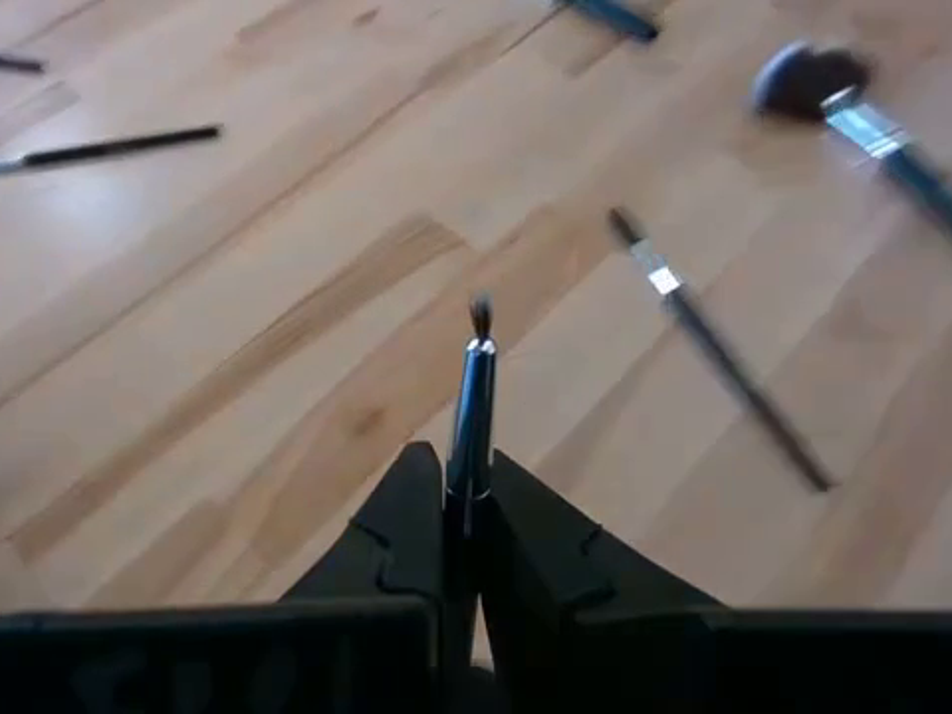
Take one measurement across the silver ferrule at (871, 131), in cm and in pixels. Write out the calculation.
Physical size ≈ 4.2 cm
Edges: (829, 98), (895, 149)
Size in the image = √((895 − 829)² + (149 − 98)²) = 83 px
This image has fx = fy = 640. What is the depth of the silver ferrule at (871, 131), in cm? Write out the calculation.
Depth = focal length × physical size ÷ size in the image = 640 × 4.2 ÷ 83 = 32.4 cm
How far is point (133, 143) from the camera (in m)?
0.348
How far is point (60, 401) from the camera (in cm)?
28.1
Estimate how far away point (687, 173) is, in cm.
32.7
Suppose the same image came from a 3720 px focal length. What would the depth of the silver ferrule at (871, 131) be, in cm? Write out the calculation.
Depth = focal length × physical size ÷ size in the image = 3720 × 4.2 ÷ 83 = 188.2 cm
